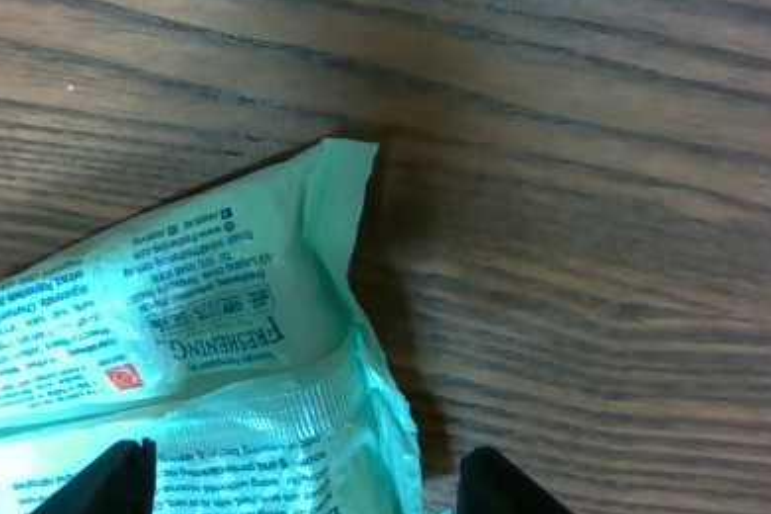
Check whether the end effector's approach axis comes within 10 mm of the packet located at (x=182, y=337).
No.
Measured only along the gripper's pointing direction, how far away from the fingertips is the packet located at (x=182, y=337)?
Looks like 2.3 cm.
